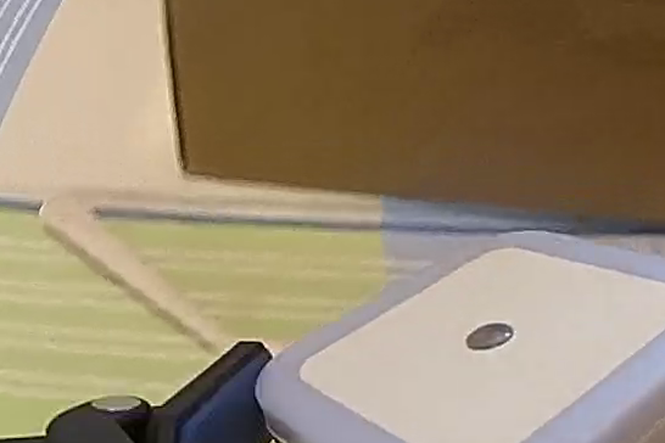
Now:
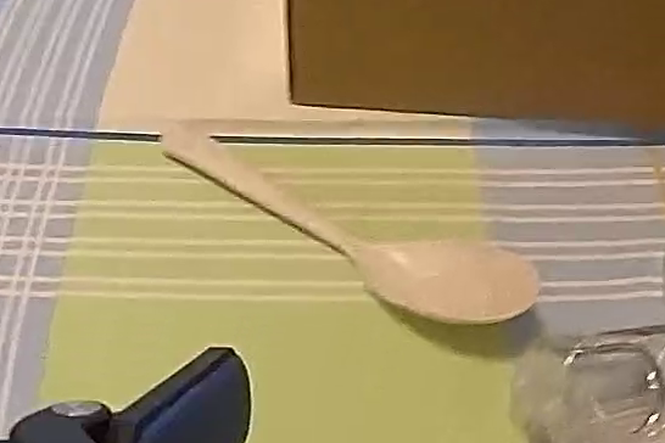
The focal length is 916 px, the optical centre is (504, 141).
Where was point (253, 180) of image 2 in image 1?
[130, 262]
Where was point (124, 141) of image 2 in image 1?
[3, 209]
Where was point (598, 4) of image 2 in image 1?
[520, 78]
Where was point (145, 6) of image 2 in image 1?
[47, 56]
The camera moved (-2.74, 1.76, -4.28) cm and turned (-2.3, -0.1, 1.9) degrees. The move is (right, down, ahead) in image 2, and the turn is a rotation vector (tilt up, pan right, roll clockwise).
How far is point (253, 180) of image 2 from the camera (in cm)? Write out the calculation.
Same point in image 1: (130, 262)
Lens distortion: too large to triangulate
Depth by eye ≈ 31.4 cm
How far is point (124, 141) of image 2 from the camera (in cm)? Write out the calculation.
Same point in image 1: (3, 209)
Lens distortion: too large to triangulate
Depth by eye ≈ 31.9 cm
